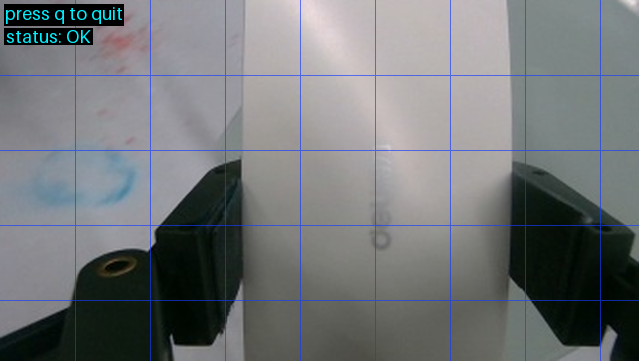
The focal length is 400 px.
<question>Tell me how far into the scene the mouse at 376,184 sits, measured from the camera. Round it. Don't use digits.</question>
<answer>Nine centimetres.</answer>
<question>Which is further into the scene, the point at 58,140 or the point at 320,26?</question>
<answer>The point at 58,140.</answer>
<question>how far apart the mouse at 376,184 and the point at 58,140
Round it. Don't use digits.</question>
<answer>Twenty-three centimetres.</answer>
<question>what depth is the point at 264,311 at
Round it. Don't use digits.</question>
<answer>Nine centimetres.</answer>
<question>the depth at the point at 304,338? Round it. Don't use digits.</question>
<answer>Nine centimetres.</answer>
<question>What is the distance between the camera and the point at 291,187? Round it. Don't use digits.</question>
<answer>Nine centimetres.</answer>
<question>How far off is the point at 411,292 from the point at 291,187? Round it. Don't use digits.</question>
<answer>Four centimetres.</answer>
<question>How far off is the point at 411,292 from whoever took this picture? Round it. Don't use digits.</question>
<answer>Nine centimetres.</answer>
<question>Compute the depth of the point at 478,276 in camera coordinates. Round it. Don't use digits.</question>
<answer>Nine centimetres.</answer>
